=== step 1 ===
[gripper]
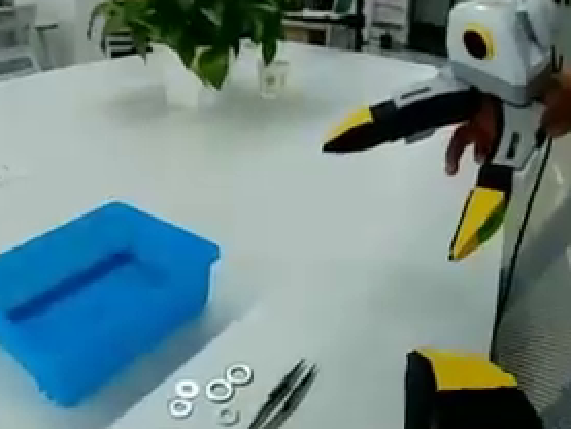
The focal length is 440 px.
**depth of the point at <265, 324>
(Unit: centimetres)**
34.1

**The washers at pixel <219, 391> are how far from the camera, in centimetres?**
27.6

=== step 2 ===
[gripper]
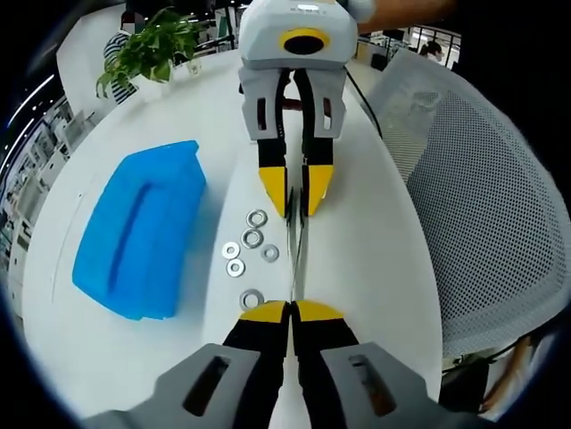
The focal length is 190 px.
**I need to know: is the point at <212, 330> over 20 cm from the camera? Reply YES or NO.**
NO

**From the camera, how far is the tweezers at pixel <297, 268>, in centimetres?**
14.7

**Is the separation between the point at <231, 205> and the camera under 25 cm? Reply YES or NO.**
YES

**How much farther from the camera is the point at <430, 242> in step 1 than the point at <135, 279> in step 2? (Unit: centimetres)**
34.3

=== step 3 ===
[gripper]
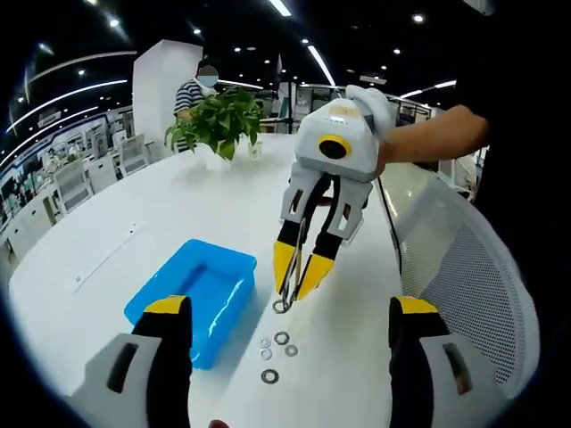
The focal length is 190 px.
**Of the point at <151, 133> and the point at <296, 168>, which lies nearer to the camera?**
point at <296, 168>

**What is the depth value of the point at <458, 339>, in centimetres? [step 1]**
34.3

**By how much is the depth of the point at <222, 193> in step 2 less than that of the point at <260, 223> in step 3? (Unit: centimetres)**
21.7

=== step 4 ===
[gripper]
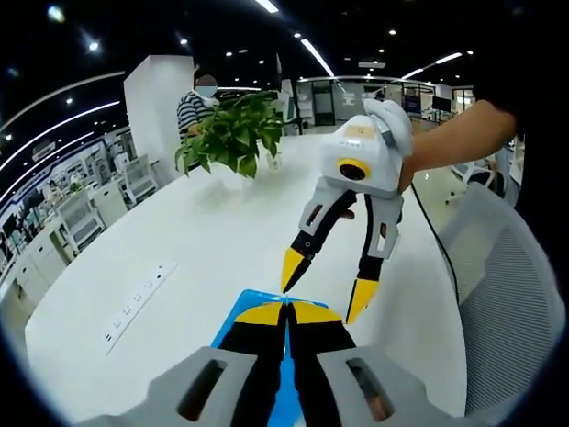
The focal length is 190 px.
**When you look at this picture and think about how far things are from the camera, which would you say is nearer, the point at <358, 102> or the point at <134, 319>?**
point at <134, 319>

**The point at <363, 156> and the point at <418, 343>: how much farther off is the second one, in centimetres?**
4.2

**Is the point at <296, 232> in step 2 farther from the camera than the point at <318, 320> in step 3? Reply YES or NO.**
NO

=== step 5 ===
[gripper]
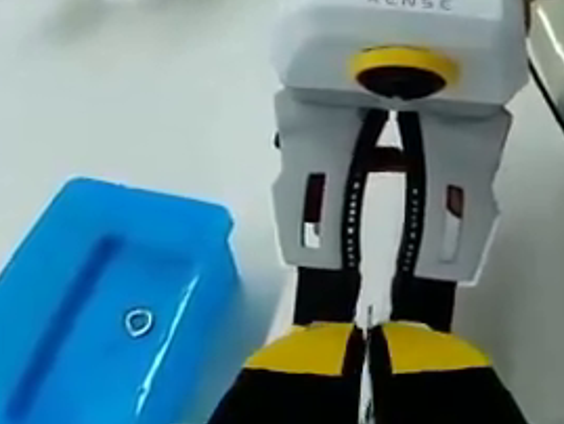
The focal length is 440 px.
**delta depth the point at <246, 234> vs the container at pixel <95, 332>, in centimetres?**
4.6

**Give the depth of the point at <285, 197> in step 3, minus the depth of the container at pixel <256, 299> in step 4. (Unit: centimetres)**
-6.4

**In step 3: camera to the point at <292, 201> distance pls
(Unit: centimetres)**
18.5

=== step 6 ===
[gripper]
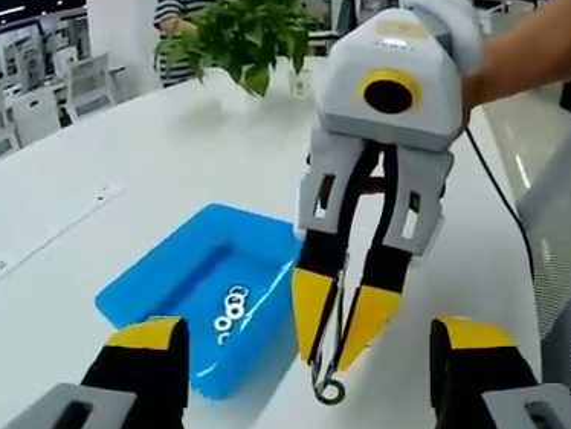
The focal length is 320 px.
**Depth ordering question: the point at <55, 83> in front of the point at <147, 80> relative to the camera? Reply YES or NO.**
YES

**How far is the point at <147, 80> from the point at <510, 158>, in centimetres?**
339.2

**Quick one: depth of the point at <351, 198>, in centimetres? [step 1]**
55.3

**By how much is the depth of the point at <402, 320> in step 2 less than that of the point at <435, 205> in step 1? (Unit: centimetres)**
44.2

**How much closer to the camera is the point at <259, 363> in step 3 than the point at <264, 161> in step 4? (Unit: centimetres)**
87.2

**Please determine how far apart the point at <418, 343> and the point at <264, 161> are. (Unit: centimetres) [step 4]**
102.3

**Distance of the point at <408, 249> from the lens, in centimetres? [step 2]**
15.1

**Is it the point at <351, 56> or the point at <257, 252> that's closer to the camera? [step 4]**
point at <257, 252>

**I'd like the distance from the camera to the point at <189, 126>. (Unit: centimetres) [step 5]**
38.6

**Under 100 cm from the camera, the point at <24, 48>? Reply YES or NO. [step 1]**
NO

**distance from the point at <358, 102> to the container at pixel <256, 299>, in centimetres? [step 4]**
646.6

